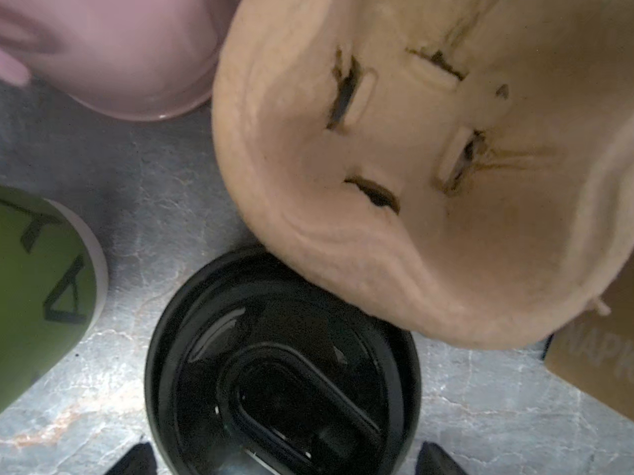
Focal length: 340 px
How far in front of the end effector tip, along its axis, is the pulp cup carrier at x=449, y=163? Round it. about 6 cm
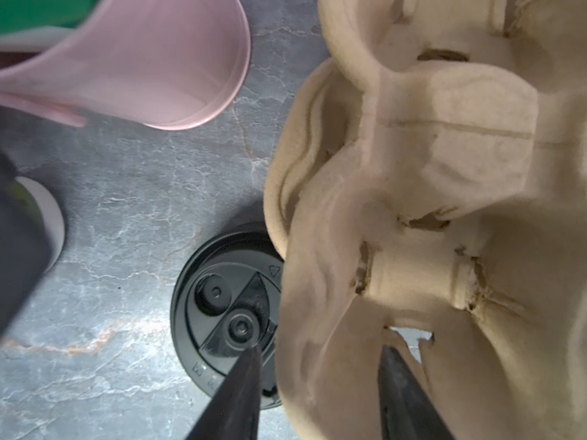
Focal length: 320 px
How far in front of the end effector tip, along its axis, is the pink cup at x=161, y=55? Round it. about 5 cm
